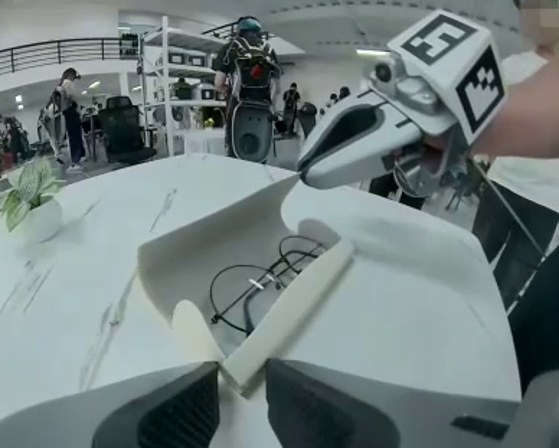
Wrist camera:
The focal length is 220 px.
is pixel [322, 173] closer than 80 mm to the camera
no
how far between pixel [251, 408] and pixel [229, 418]
Around 12 mm, point to point.
Distance, pixel [322, 173] to pixel [301, 333]?
Best guess: 126 mm.
